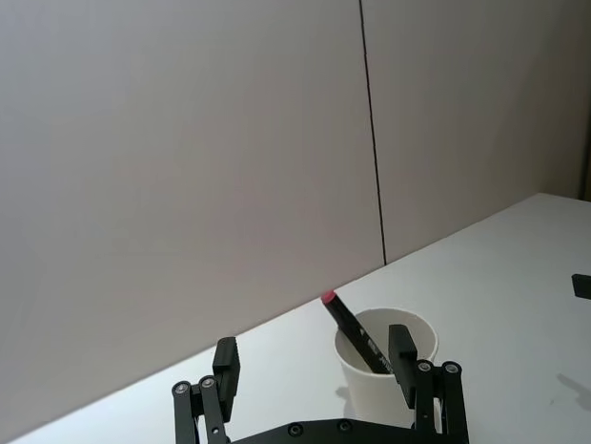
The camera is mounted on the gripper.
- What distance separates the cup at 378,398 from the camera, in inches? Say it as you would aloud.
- eleven inches
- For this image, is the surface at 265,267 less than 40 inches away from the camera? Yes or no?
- yes
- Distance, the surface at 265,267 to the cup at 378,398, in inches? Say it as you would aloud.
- ten inches
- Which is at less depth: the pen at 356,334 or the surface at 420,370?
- the surface at 420,370
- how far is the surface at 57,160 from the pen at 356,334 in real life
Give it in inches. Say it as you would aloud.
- thirteen inches
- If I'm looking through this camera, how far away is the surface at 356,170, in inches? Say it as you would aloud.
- twenty-two inches
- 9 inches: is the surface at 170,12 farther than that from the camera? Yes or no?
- yes
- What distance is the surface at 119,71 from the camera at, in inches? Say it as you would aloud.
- fifteen inches
